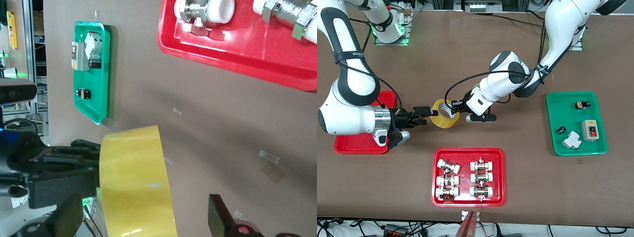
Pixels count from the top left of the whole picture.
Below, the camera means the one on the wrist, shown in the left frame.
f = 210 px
<question>For my depth test, please say which of the spot at pixel 132,108 and the tape at 136,181 is the farther object.</question>
<answer>spot at pixel 132,108</answer>
<question>Tell me the distance from the viewpoint to the spot at pixel 141,188. I need it in metres.</question>
<answer>0.186</answer>
<question>Give me the direct distance from the spot at pixel 241,78 to the tape at 136,181. I need it in metres.</question>
<answer>0.257</answer>
<question>In this photo, does the spot at pixel 241,78 lie less than 0.82 meters from the point the shot was taken from?</question>
<answer>Yes</answer>
